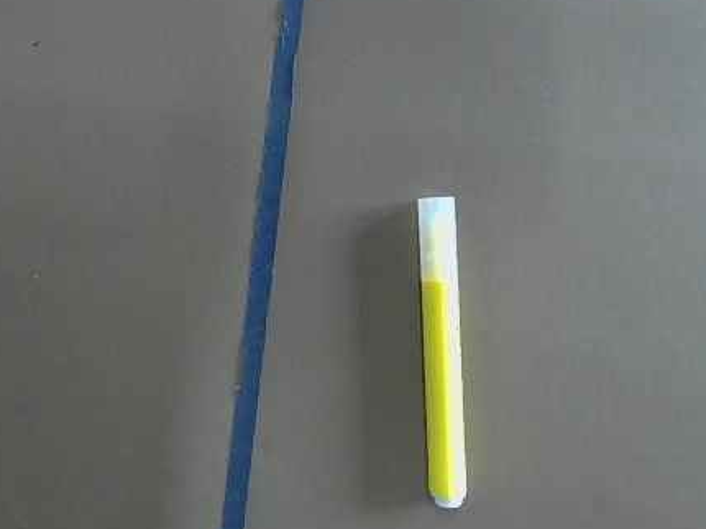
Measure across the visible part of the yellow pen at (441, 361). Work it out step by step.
Physical size ≈ 13.4 cm
Opposite edges: (435, 198), (448, 508)
Size in pixels = √((448 - 435)² + (508 - 198)²) = 310 px
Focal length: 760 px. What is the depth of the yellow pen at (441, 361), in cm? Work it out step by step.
Depth = focal length · physical size / size in pixels = 760 · 13.4 / 310 = 32.9 cm
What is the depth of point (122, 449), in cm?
33.8
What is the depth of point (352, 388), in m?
0.337
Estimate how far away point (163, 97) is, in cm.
33.6
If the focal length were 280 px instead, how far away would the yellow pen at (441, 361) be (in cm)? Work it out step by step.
Depth = focal length · physical size / size in pixels = 280 · 13.4 / 310 = 12.1 cm
